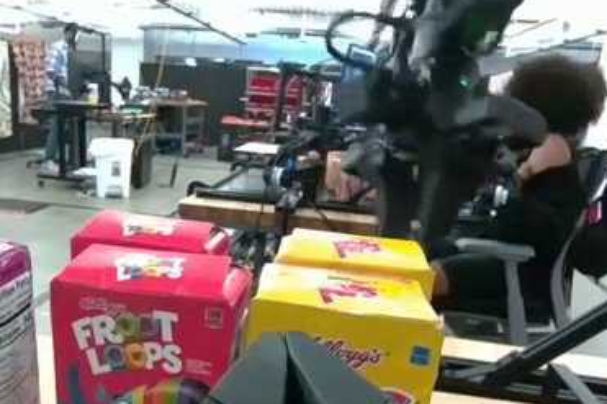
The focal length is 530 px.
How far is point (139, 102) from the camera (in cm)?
511.1
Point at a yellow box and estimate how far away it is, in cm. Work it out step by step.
Location: (368, 316)
Opposite edges: (259, 283), (440, 359)
Apparent span = sqrt((440 - 259)^2 + (359 - 283)^2) = 196 px
Real span: about 7.4 cm
Depth = focal length * real span / apparent span = 530 * 7.4 / 196 = 20.0 cm
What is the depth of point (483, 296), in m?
1.687
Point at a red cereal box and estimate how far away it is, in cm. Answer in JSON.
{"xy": [116, 228], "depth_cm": 26.7}
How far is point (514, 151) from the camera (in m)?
0.398
